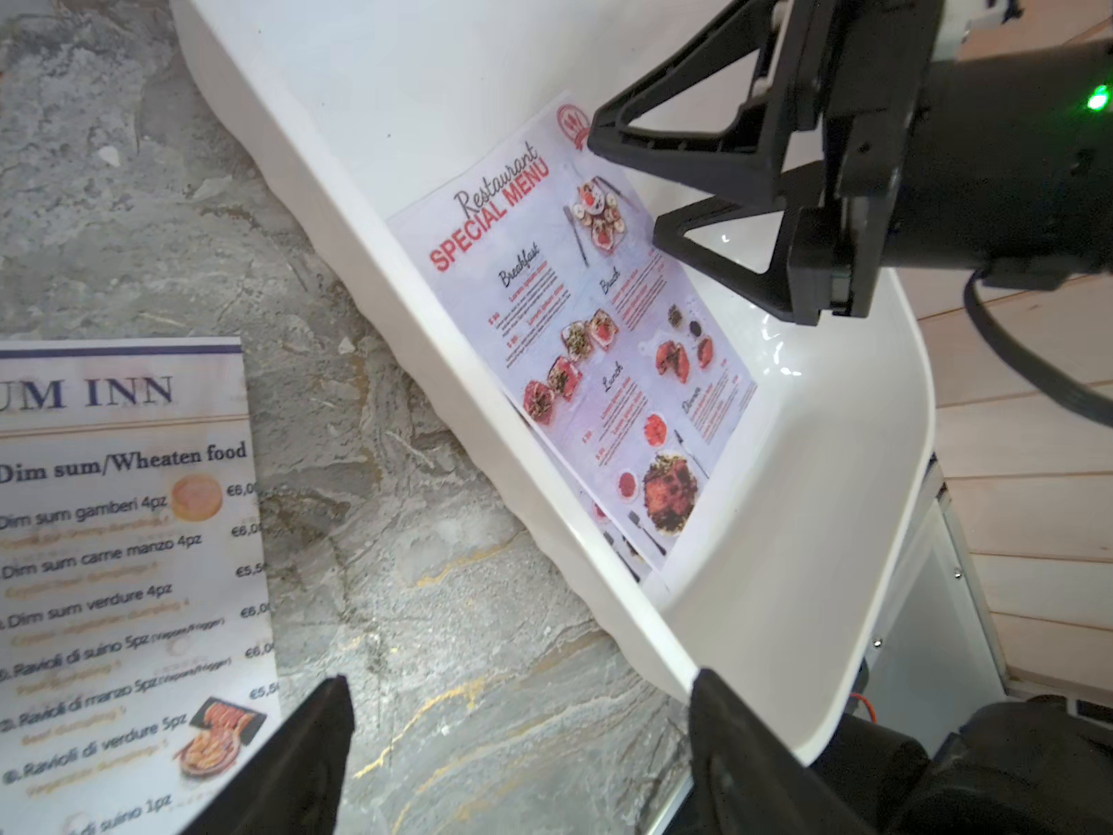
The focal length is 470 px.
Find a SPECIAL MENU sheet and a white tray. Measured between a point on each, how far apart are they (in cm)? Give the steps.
SPECIAL MENU sheet: pixel (583, 314), depth ≈ 23.0 cm
White tray: pixel (366, 94), depth ≈ 18.4 cm
Gap across the image ≈ 11.6 cm
Depth gap = 23.0 - 18.4 = 4.6 cm
Total distance = sqrt(gap across the image^2 + depth gap^2) = sqrt(11.6^2 + 4.6^2) = 12.5 cm
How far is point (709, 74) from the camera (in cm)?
17.8
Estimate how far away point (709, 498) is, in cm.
26.6
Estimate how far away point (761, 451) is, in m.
0.292
